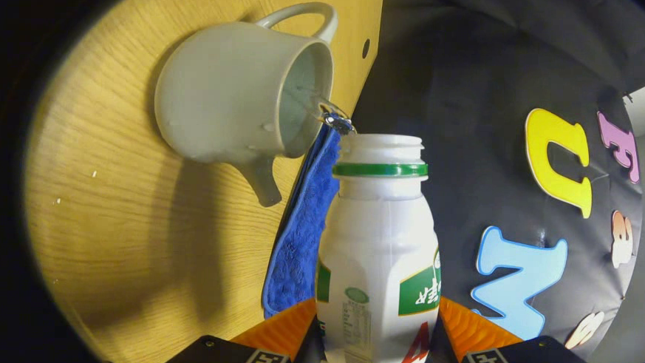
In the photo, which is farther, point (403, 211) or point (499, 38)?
point (499, 38)

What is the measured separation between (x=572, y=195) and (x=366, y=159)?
682 millimetres

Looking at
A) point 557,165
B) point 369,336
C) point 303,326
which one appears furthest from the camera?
point 557,165

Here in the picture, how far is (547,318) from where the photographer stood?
293 mm

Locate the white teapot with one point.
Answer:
(233, 94)

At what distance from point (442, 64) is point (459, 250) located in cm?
54.1

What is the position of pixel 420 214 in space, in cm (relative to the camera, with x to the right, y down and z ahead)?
(3.8, 1.4, 8.4)

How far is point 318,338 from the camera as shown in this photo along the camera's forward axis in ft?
0.307

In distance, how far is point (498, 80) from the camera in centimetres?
46.3

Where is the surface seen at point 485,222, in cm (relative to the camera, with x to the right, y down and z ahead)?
(33.4, 9.6, 39.8)

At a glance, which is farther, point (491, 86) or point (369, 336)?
point (491, 86)

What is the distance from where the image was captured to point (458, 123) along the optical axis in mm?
476

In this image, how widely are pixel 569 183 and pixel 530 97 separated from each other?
30.4cm

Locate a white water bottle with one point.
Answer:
(377, 256)

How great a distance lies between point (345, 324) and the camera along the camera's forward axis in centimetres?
8.2

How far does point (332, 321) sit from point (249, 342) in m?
0.042

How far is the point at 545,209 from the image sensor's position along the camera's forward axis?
36.5 cm

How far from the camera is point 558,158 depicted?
14.99 inches

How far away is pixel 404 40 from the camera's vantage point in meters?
0.513

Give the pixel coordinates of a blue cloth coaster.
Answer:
(304, 234)
